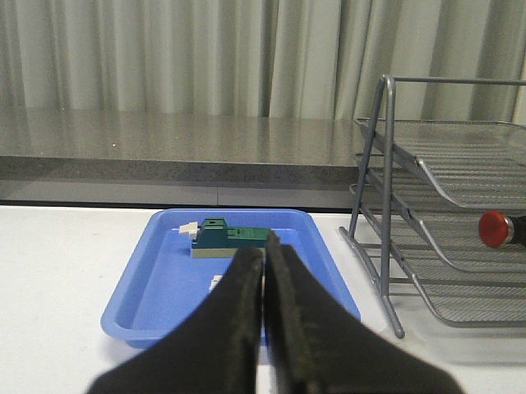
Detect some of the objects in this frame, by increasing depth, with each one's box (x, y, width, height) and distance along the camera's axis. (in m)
red and black cylinder: [478, 210, 48, 38]; 0.416 m
blue tray: [101, 208, 259, 140]; 0.509 m
white plastic part: [179, 222, 19, 18]; 0.578 m
gray curtain: [0, 0, 526, 122]; 1.274 m

